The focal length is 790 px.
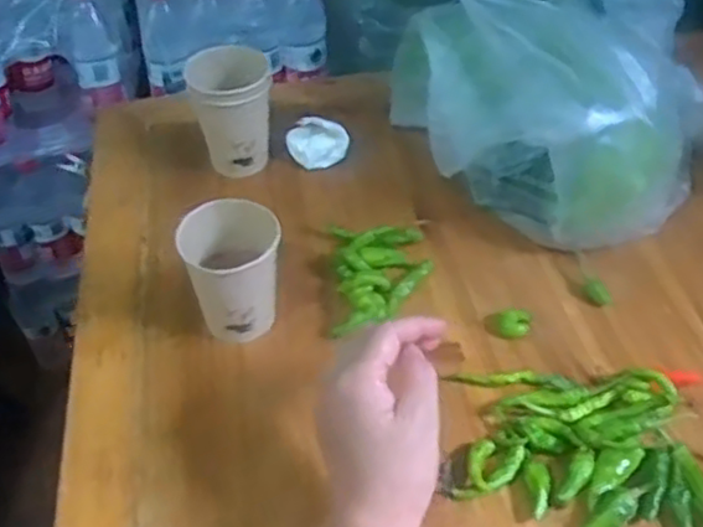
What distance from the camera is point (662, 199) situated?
2.137 ft

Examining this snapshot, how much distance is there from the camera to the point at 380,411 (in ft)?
1.433

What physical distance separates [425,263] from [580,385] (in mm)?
152

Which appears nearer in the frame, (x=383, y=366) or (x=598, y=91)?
(x=383, y=366)

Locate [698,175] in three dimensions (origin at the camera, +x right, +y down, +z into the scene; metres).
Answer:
(0.306, -0.078, 0.719)

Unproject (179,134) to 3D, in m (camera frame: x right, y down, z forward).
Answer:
(-0.171, -0.128, 0.774)

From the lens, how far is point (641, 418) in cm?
50.9

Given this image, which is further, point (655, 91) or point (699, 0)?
point (699, 0)

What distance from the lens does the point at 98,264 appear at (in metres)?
0.645

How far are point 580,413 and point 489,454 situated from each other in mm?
72

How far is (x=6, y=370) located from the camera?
1291 millimetres

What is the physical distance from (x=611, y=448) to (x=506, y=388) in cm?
8.0

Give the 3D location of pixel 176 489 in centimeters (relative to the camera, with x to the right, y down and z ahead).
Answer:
(-11.2, 14.4, 50.0)

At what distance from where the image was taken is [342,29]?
4.017 ft

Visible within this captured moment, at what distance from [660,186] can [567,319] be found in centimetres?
13.1

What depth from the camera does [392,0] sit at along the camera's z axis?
1.221 meters

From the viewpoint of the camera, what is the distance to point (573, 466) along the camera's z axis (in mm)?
504

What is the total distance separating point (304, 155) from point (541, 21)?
0.781 ft

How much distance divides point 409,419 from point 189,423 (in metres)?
0.174

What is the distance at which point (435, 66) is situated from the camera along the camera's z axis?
709 millimetres

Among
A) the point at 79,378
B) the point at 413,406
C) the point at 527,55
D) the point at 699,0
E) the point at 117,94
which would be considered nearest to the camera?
the point at 413,406

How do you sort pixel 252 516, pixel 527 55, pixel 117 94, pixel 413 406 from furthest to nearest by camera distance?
pixel 117 94 → pixel 527 55 → pixel 252 516 → pixel 413 406

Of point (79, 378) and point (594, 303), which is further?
point (594, 303)
